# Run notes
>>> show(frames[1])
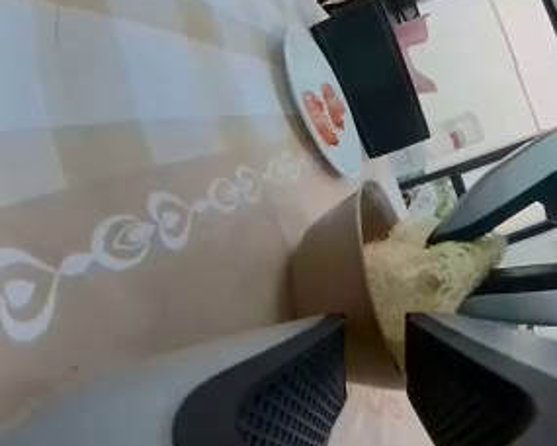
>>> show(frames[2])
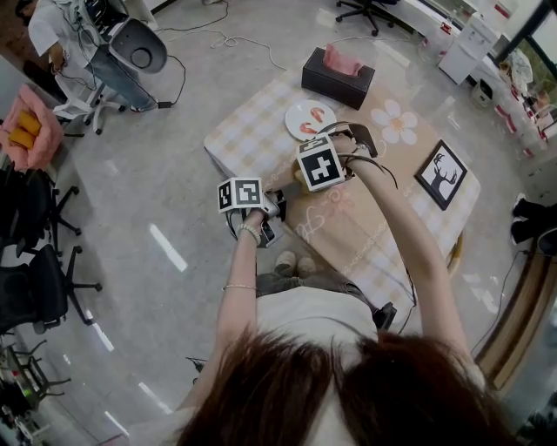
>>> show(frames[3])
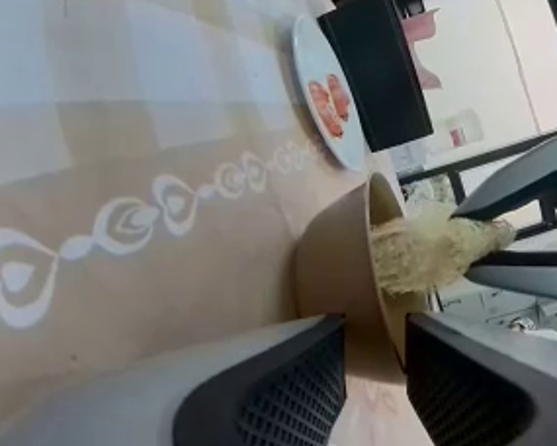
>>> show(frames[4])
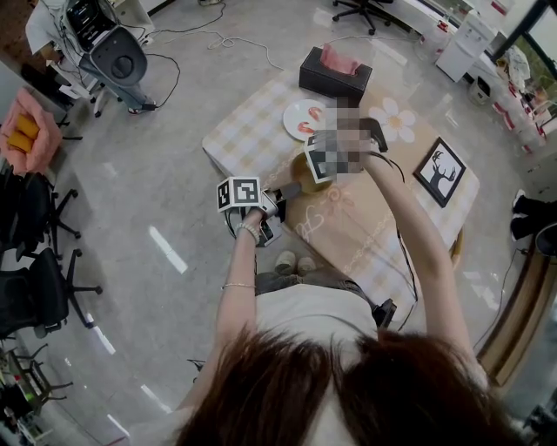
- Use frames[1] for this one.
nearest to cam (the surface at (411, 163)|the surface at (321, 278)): The surface at (321, 278)
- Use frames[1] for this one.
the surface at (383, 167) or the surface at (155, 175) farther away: The surface at (383, 167)
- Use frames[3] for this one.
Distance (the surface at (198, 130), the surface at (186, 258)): 50 millimetres
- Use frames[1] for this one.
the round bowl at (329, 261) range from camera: 115 millimetres
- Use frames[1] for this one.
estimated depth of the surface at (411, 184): 2647 millimetres
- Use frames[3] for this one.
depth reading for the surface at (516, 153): 2114 millimetres
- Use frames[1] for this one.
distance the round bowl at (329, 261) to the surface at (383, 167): 430 millimetres
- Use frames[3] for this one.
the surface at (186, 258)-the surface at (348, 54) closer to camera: The surface at (186, 258)
